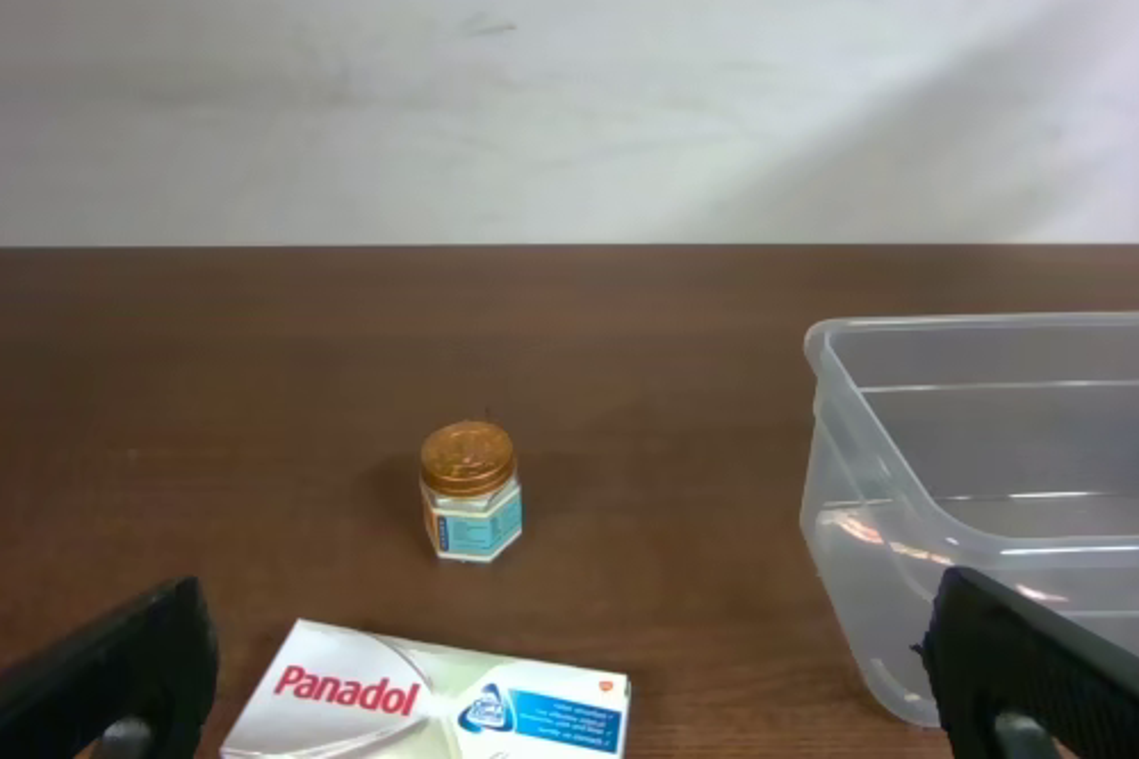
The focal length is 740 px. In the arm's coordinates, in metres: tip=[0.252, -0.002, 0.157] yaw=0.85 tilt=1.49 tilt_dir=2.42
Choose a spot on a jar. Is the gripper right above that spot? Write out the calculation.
Jar: at (468, 493)
Where the gripper would land: below the picture
Offset right in the picture ≈ -0.042 m
Offset up in the picture ≈ 0.166 m
Picture right, in the arm's axes = (cos(yaw), sin(yaw)) = (cos(0.85), sin(0.85)) = (0.660, 0.751)
Picture up, in the arm's axes = (-sin(yaw), cos(yaw)) = (-0.751, 0.660)
Move = offset right × picture right + offset up × picture up = -0.042 × (0.660, 0.751) + 0.166 × (-0.751, 0.660) = (-0.152, 0.078) m
New position = tip + move = (0.252, -0.002) + (-0.152, 0.078) = (0.100, 0.076) m
Length of the move = √((-0.152)² + 0.078²) = 0.171 m
Lined up (within 0.02 m)? 0.171 ≥ 0.02, so no
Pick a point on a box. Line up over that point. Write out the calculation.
Box: at (452, 703)
Where the gripper would land: below the picture
Offset right in the picture ≈ -0.037 m
Offset up in the picture ≈ 0.080 m
Picture right, in the arm's axes = (cos(yaw), sin(yaw)) = (cos(0.85), sin(0.85)) = (0.660, 0.751)
Picture up, in the arm's axes = (-sin(yaw), cos(yaw)) = (-0.751, 0.660)
Move = offset right × picture right + offset up × picture up = -0.037 × (0.660, 0.751) + 0.080 × (-0.751, 0.660) = (-0.085, 0.025) m
New position = tip + move = (0.252, -0.002) + (-0.085, 0.025) = (0.167, 0.023) m
Length of the move = √((-0.085)² + 0.025²) = 0.089 m
Already lined up (within 0.02 m)? 0.089 ≥ 0.02, so no
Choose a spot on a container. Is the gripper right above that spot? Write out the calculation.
Container: at (1055, 511)
Where the gripper would land: below the picture
Offset right in the picture ≈ 0.233 m
Offset up in the picture ≈ 0.200 m
Picture right, in the arm's axes = (cos(yaw), sin(yaw)) = (cos(0.85), sin(0.85)) = (0.660, 0.751)
Picture up, in the arm's axes = (-sin(yaw), cos(yaw)) = (-0.751, 0.660)
Move = offset right × picture right + offset up × picture up = 0.233 × (0.660, 0.751) + 0.200 × (-0.751, 0.660) = (0.004, 0.307) m
New position = tip + move = (0.252, -0.002) + (0.004, 0.307) = (0.256, 0.305) m
Length of the move = √(0.004² + 0.307²) = 0.307 m
Lined up (within 0.02 m)? 0.307 ≥ 0.02, so no
